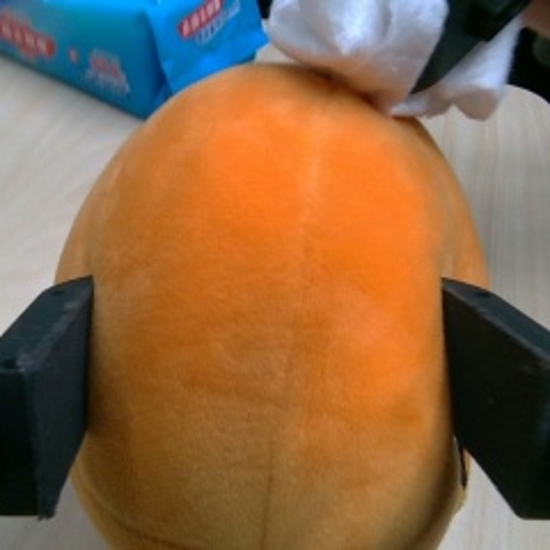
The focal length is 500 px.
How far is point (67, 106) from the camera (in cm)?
29.9
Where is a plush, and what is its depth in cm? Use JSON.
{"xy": [273, 232], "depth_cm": 7.5}
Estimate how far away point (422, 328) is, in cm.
8.0
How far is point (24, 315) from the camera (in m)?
0.078
